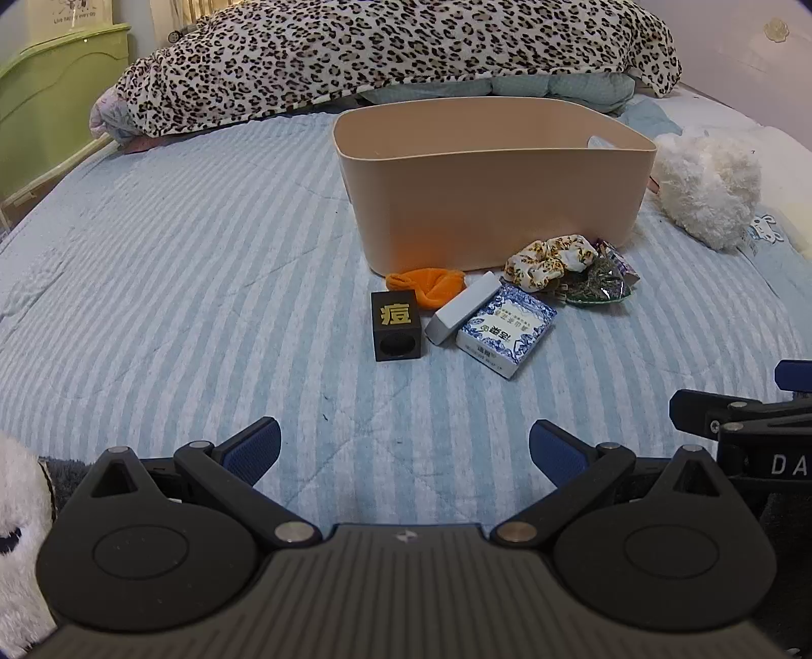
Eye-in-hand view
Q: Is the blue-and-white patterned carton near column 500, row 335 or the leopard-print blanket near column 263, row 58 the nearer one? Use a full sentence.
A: In this photo, of the blue-and-white patterned carton near column 500, row 335 and the leopard-print blanket, the one closer to the camera is the blue-and-white patterned carton.
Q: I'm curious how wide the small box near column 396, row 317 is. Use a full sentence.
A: Width-wise, the small box near column 396, row 317 comes in at 31 millimetres.
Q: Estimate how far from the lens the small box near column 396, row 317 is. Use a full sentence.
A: From the lens, the small box near column 396, row 317 is about 253 millimetres away.
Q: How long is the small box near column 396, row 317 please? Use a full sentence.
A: At its longest, the small box near column 396, row 317 measures roughly 48 millimetres.
